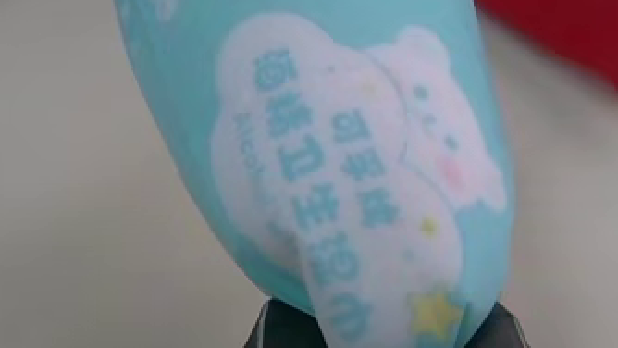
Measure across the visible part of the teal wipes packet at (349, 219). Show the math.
True size ~ 2.8 cm
Opposite edges: (240, 268), (505, 152)
Size in the image = sqrt((505 - 240)**2 + (268 - 152)**2) = 289 px
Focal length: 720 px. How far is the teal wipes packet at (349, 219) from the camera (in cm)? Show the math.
Distance from the camera = focal length * true size / size in the image = 720 * 2.8 / 289 = 7.0 cm
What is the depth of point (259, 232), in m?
0.067
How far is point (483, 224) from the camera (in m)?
0.067
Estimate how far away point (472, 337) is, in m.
0.068
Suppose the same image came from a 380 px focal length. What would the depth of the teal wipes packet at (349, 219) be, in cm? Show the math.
Distance from the camera = focal length * true size / size in the image = 380 * 2.8 / 289 = 3.7 cm
